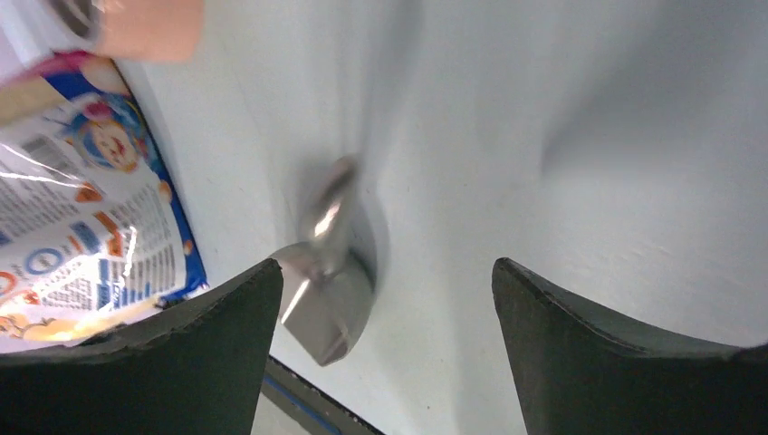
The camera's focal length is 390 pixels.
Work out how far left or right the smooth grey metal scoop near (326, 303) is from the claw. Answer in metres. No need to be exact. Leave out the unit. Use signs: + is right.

-0.04

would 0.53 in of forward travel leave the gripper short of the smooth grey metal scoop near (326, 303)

Yes.

